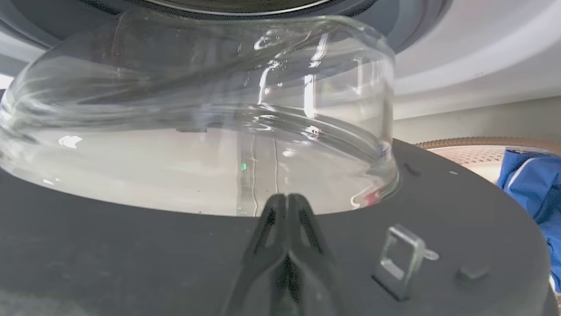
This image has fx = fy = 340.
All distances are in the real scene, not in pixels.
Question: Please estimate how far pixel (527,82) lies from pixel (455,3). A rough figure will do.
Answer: 16 centimeters

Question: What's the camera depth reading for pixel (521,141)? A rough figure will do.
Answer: 41 centimeters

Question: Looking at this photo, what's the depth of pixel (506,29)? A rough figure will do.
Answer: 24 centimeters

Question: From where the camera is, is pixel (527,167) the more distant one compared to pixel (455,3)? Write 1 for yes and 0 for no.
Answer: 1

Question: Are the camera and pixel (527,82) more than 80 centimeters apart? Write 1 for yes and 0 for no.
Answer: 0

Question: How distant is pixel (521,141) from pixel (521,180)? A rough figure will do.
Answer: 5 centimeters

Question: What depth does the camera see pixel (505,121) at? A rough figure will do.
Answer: 51 centimeters

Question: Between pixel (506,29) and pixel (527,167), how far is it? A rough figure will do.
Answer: 25 centimeters

